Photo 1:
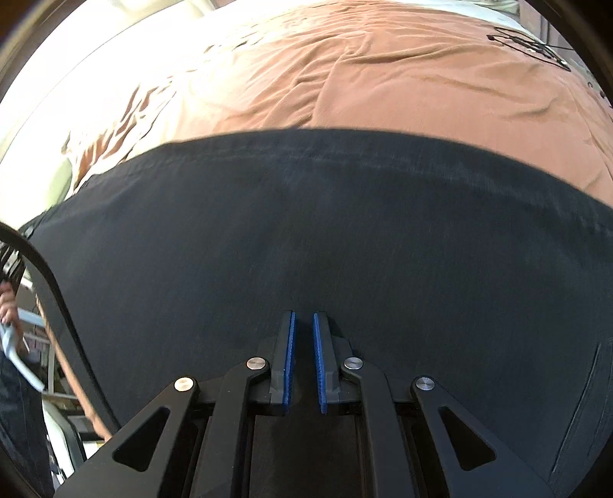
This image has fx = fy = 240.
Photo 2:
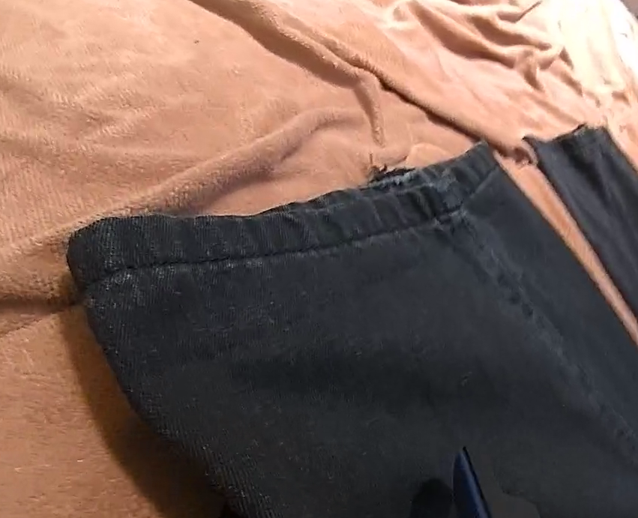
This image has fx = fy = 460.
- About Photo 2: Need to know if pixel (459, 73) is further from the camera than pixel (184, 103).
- Yes
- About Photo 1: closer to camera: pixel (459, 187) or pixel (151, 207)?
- Pixel (459, 187)
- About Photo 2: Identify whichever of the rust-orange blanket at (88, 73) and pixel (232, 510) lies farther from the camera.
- The rust-orange blanket at (88, 73)
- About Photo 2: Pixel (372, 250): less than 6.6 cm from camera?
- No
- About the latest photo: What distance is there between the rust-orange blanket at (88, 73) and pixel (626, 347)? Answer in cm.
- 28.7 cm
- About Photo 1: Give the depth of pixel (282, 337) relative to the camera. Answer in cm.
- 9.5 cm
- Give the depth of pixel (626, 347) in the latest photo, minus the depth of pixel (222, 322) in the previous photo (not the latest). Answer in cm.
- 7.1 cm
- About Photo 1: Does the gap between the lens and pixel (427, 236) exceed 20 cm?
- No
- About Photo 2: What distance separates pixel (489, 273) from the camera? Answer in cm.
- 17.6 cm
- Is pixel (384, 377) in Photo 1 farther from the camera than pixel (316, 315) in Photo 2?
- No
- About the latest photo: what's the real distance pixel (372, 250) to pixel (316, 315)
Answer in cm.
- 3.9 cm
